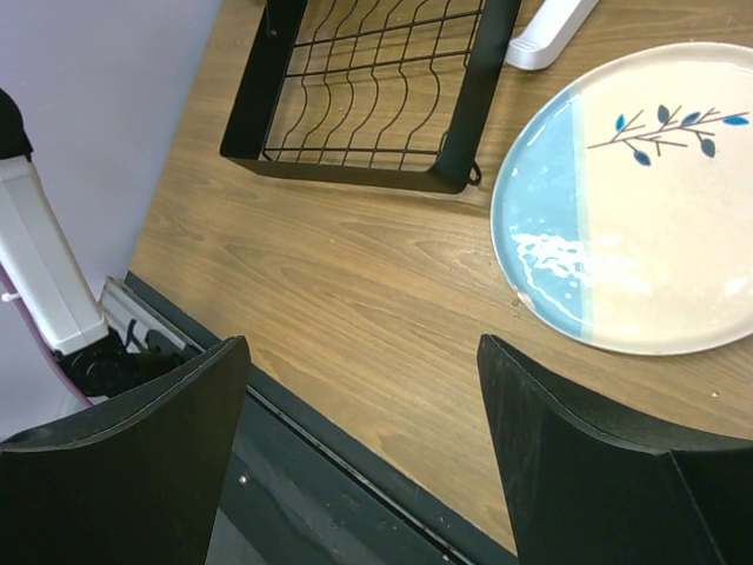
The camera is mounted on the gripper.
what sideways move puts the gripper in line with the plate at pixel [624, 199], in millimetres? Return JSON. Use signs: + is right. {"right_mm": 174}
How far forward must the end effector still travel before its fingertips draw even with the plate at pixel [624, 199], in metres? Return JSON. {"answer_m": 0.164}
